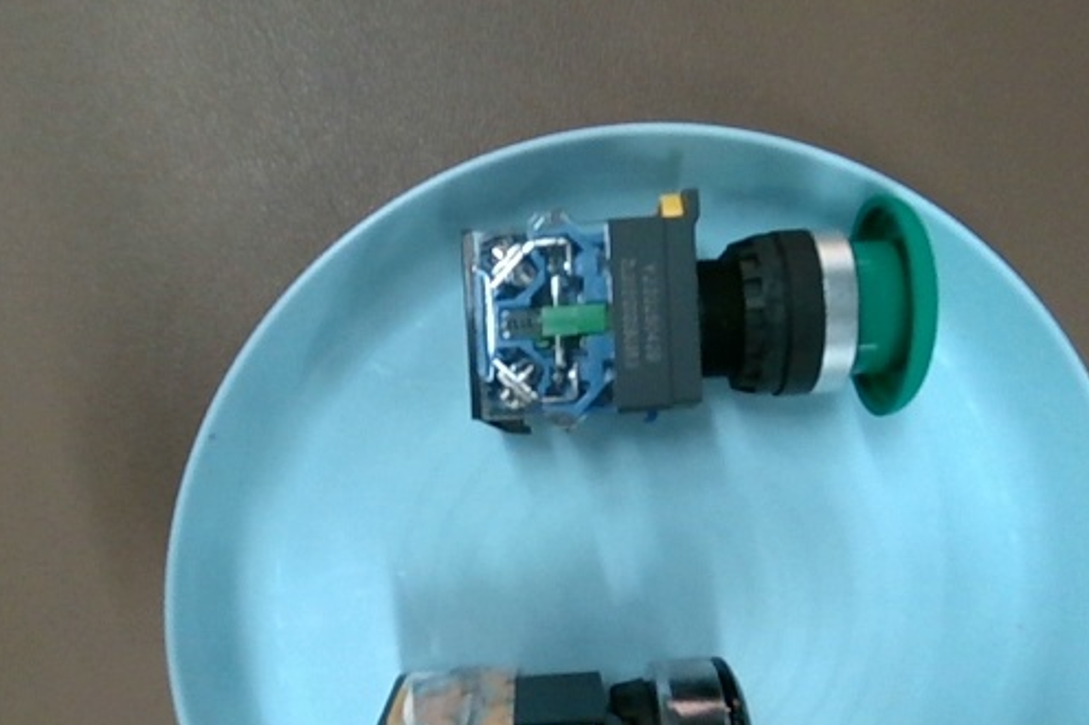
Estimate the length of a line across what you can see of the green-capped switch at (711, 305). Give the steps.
Real size ~ 7.8 cm
Endpoints: (469, 317), (936, 294)
Size in the image = sqrt((936 - 469)**2 + (317 - 294)**2) = 468 px
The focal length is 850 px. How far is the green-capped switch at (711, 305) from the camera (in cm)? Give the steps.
Depth = focal length * real size / size in the image = 850 * 7.8 / 468 = 14.2 cm
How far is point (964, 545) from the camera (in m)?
0.175
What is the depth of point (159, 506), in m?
0.181
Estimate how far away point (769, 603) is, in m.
0.178
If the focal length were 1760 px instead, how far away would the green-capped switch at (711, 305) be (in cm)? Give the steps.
Depth = focal length * real size / size in the image = 1760 * 7.8 / 468 = 29.3 cm
